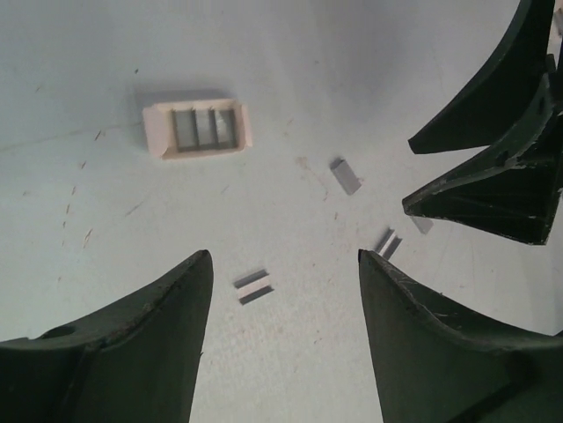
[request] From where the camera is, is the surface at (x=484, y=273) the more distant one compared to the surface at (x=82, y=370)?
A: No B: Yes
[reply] B
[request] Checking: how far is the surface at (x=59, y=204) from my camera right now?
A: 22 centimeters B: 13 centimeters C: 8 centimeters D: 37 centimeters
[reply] A
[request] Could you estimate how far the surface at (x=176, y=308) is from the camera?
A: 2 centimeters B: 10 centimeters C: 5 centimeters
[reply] B
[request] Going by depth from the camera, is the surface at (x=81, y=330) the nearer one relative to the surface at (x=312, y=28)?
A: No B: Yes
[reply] B
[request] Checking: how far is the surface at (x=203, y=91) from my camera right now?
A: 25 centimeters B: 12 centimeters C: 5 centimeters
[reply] A
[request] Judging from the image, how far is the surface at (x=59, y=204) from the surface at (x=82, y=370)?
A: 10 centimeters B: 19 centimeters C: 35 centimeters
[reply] B
